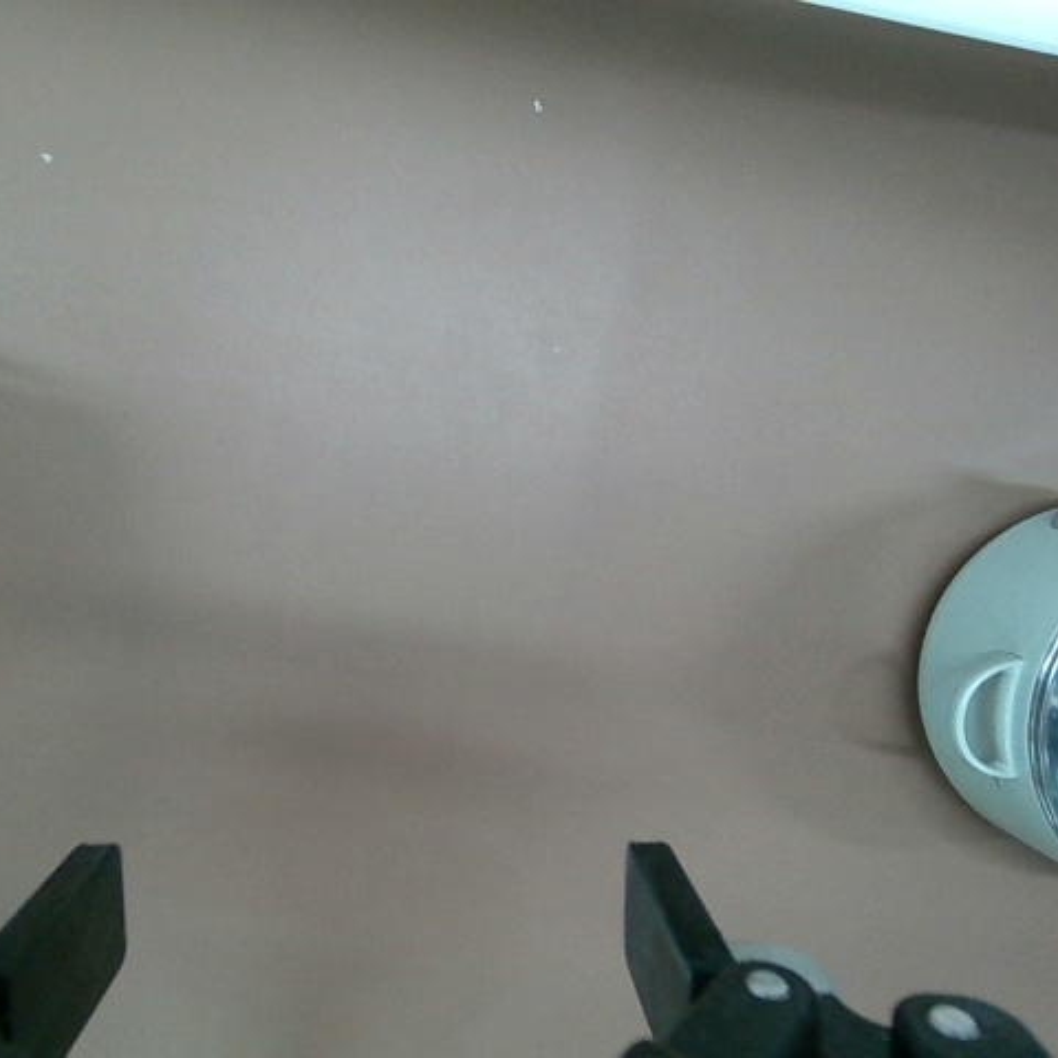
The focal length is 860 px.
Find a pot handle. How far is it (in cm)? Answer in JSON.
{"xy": [984, 737], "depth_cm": 51.6}
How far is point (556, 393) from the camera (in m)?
0.598
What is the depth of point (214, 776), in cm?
62.3
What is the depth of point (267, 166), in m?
0.583
